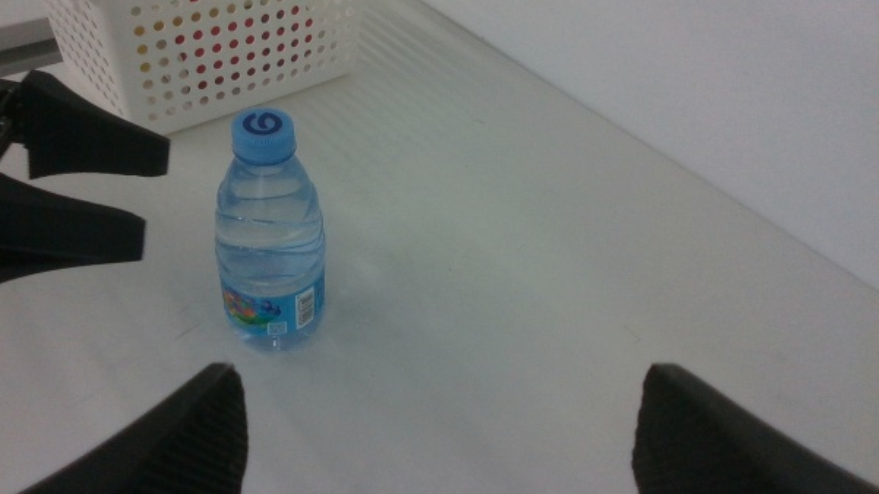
the bottle located at (x=272, y=246) L-R distance from jaws	left by 8.4 centimetres
the bottle located at (x=272, y=246) approach depth from the fingertips	23.9 centimetres
